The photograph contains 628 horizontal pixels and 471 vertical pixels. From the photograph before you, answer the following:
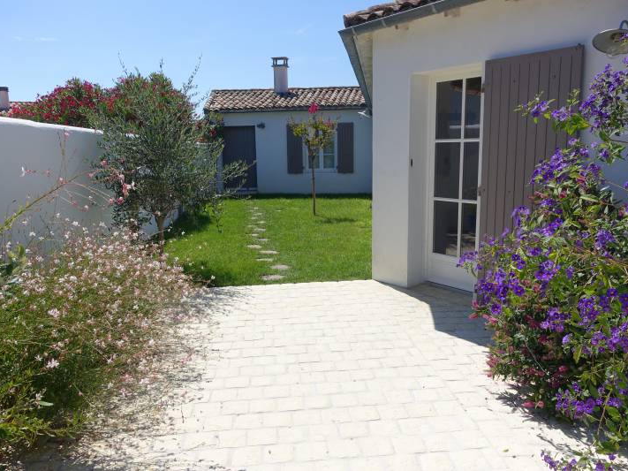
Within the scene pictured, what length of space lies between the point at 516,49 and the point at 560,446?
3.51 m

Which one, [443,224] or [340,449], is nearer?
[340,449]

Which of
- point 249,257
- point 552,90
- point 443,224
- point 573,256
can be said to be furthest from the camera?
point 249,257

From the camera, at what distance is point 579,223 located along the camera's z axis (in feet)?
10.5

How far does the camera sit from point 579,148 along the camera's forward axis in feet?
12.0

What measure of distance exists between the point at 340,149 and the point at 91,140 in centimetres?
1193

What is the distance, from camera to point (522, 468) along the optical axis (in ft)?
8.77

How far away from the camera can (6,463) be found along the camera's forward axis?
2.71m

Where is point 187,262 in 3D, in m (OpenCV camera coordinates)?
(-1.76, 0.37, 6.97)

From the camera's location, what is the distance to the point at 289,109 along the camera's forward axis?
17273mm

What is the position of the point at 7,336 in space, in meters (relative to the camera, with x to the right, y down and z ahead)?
(-1.51, 0.49, 2.45)

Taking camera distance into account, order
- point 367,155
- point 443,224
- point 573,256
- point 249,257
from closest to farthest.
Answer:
point 573,256 < point 443,224 < point 249,257 < point 367,155

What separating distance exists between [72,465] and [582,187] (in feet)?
11.5

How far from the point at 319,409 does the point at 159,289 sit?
66.4 inches

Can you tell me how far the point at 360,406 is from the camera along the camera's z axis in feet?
11.2

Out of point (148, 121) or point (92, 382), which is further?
point (148, 121)

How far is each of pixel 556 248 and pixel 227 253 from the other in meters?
6.26

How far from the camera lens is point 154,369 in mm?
3713

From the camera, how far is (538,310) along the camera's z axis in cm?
330

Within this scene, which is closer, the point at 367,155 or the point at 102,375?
the point at 102,375

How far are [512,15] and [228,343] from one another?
13.2 ft

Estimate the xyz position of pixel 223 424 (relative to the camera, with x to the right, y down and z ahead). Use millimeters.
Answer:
(-577, 1208, 3202)

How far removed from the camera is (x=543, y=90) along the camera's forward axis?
4395 mm
